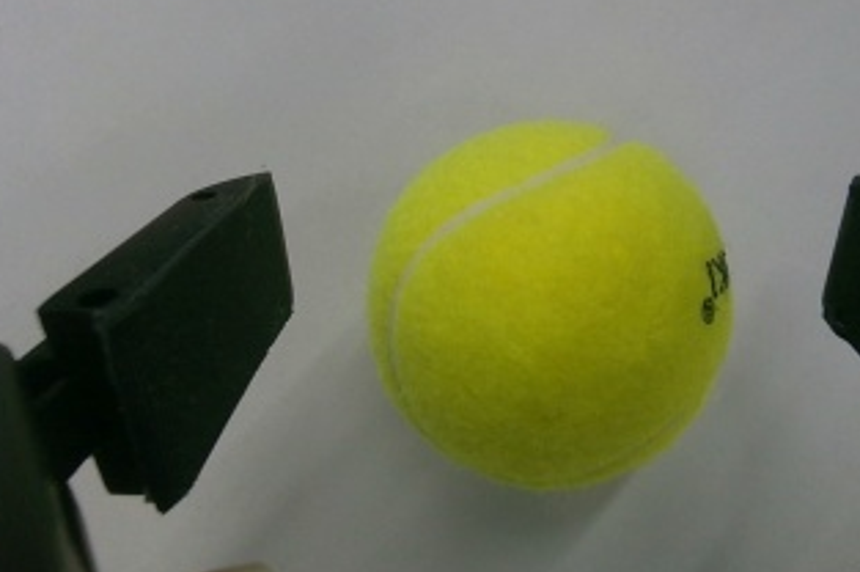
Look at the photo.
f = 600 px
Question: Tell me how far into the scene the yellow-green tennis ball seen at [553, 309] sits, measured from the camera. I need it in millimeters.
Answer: It's 81 mm away.

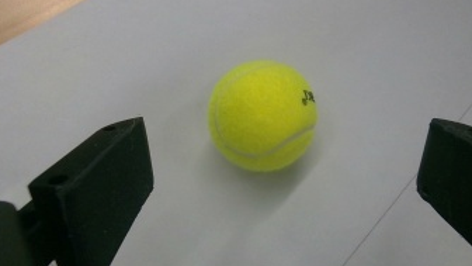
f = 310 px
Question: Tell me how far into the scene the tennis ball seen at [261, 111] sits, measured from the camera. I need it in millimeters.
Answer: It's 156 mm away.

